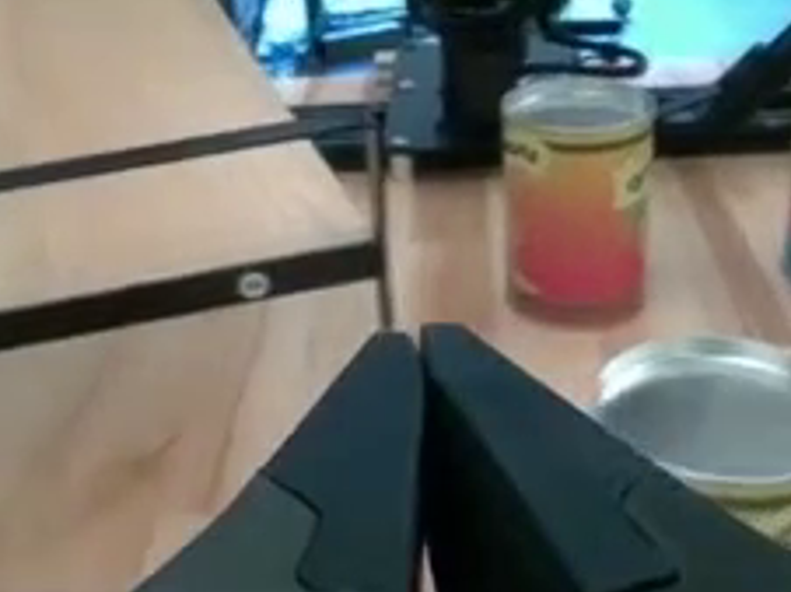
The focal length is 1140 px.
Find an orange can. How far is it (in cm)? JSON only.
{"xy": [579, 117], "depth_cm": 49.0}
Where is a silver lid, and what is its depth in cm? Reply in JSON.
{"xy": [719, 408], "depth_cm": 30.7}
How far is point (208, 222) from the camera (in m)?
0.318
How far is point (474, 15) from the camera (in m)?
0.670
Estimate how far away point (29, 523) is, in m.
0.431
